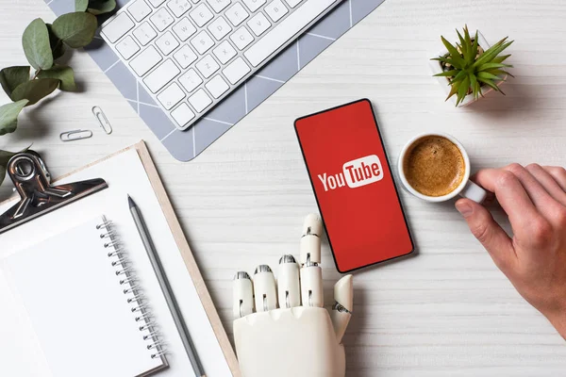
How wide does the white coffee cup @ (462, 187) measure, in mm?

about 60 millimeters

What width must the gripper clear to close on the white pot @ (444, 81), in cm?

about 6.3 centimeters

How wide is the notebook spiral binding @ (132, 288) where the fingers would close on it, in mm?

about 14 millimeters

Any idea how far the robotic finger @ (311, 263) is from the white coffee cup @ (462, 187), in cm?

about 15.2 centimeters

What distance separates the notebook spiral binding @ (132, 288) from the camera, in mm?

about 744 millimeters

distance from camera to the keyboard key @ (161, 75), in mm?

about 756 millimeters

